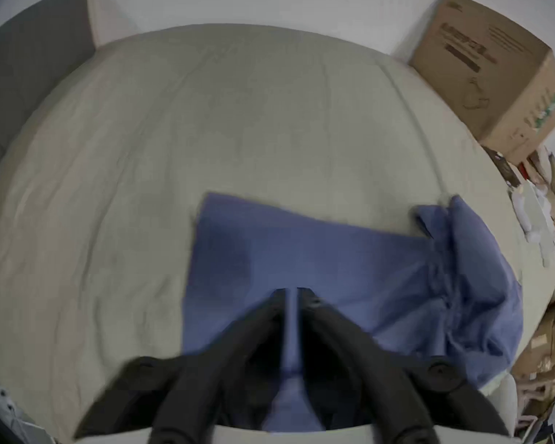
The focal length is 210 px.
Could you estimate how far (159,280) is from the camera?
166 mm

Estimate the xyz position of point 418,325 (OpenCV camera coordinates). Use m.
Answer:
(0.151, 0.118, 0.174)

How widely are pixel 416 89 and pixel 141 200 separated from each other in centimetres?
78.6

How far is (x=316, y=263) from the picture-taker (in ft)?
0.631

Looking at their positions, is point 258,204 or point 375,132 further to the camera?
point 375,132

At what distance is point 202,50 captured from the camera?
371mm

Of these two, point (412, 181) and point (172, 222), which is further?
point (412, 181)

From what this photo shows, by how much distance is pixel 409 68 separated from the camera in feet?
2.113

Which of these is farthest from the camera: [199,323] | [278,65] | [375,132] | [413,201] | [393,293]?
[278,65]

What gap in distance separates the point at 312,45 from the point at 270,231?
0.632m

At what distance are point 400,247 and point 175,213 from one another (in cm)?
24.9

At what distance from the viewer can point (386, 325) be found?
0.174m

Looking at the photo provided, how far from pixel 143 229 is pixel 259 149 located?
0.162 m

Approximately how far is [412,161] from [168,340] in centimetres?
40.4

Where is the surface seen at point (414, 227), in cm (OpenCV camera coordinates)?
(17.6, 1.0, 22.9)

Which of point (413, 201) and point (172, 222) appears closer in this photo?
point (172, 222)

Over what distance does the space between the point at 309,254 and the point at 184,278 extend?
0.118 m

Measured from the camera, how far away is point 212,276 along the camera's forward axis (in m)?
0.175

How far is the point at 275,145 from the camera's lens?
0.826ft

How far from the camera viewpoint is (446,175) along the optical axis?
29.3 cm

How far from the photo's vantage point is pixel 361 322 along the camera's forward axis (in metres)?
0.174

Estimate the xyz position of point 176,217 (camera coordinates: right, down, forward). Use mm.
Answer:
(-101, -4, 193)

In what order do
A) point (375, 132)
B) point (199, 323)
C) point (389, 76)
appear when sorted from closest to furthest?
point (199, 323) → point (375, 132) → point (389, 76)
